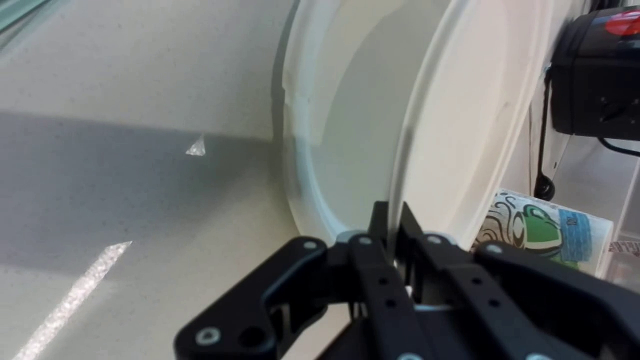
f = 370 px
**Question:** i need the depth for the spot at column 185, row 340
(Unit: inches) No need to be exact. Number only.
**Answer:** 3

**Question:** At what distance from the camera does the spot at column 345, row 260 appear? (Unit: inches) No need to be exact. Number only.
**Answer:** 5

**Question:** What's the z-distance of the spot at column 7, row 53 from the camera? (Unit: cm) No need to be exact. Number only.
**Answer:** 10

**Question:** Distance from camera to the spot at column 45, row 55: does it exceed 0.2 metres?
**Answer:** no

